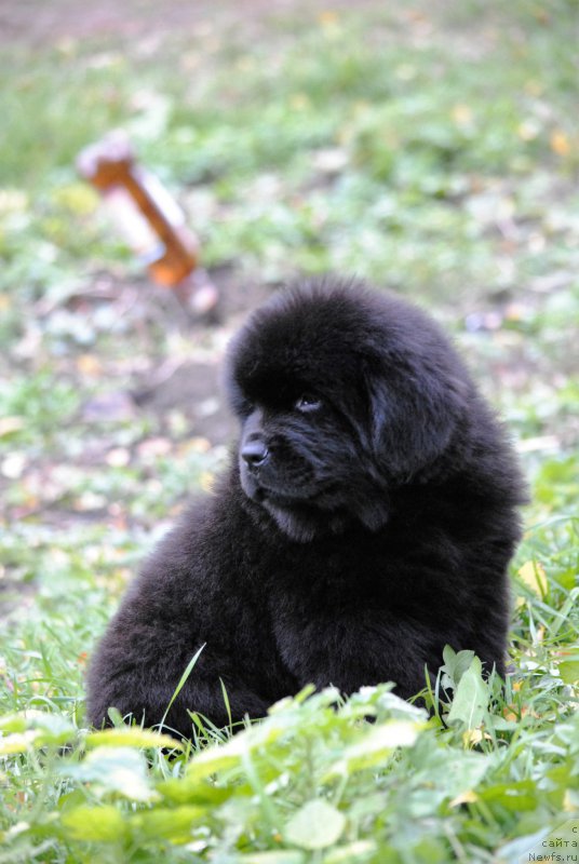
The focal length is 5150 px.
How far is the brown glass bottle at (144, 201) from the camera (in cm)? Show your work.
Opposite edges: (93, 143), (190, 276)
True size ≈ 20.9 cm
Size in the image = √((190 - 93)² + (276 - 143)²) = 165 px
Distance = focal length × true size / size in the image = 5150 × 20.9 / 165 = 652.3 cm
